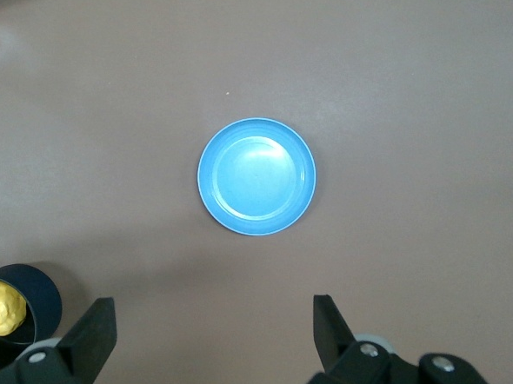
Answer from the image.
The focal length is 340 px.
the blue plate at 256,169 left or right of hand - right
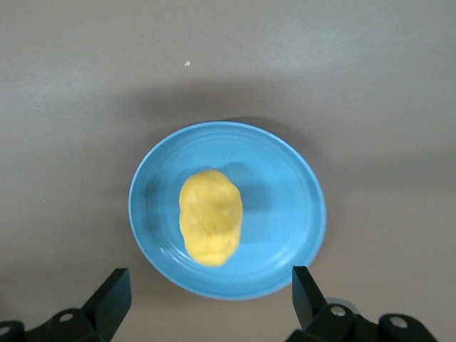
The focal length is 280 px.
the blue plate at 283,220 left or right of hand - right
